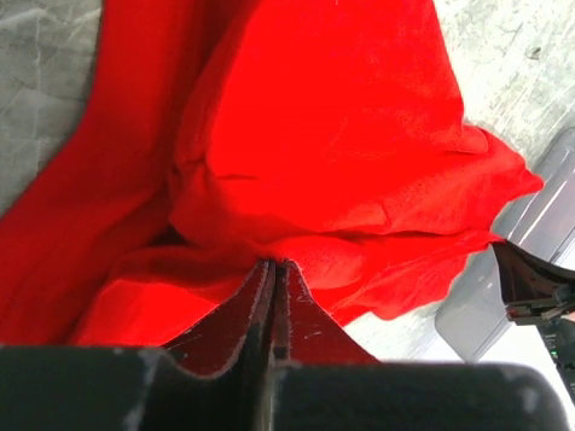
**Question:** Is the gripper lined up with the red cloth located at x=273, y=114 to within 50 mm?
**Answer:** yes

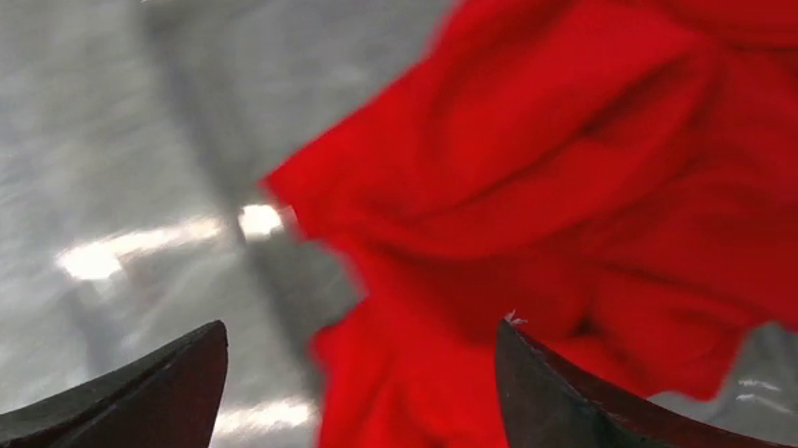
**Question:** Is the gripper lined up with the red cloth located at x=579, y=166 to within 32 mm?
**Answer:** no

